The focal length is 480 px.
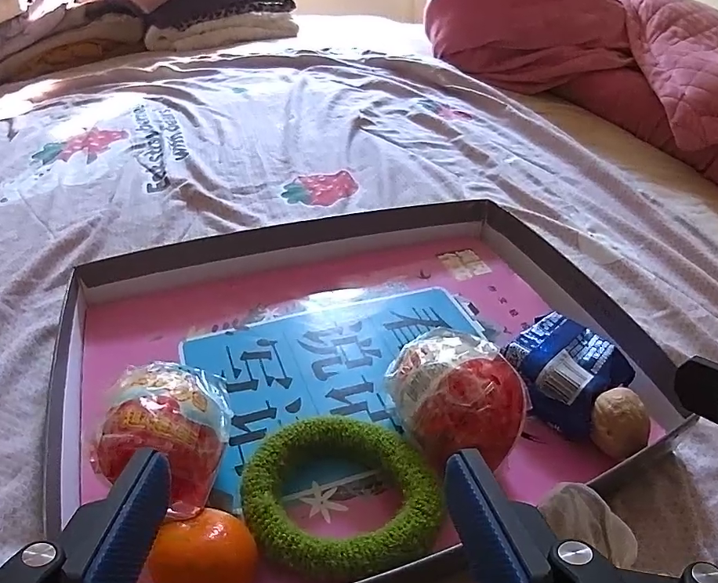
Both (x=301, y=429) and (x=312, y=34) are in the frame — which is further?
(x=312, y=34)

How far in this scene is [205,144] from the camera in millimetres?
476

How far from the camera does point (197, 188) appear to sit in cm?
38.8

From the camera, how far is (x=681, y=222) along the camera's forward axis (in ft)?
1.435

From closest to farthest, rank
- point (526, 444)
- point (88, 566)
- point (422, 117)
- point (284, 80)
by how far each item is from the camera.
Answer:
point (88, 566) < point (526, 444) < point (422, 117) < point (284, 80)

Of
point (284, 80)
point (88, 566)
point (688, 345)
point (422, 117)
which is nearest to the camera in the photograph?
point (88, 566)

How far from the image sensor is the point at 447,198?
0.420 meters

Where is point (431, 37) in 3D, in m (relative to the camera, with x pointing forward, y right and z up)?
(0.864, 0.153, 0.507)

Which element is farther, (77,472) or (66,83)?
(66,83)

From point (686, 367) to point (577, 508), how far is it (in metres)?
0.061

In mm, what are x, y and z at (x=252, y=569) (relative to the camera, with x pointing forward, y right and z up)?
(141, -35, -94)

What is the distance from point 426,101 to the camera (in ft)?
1.974

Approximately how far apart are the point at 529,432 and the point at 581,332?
2.46 inches

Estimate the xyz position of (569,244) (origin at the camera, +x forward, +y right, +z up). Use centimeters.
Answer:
(37.9, 17.7, 4.2)

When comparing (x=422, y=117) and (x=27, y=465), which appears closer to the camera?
(x=27, y=465)

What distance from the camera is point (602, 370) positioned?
0.727ft

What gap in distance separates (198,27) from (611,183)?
3.140 feet

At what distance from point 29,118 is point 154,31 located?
55.7 cm

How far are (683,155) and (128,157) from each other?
0.786m

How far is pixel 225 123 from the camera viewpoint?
1.707 ft

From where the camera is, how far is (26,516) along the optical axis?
15.9 cm

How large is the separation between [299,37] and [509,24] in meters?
0.561

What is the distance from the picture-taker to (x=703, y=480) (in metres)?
0.198
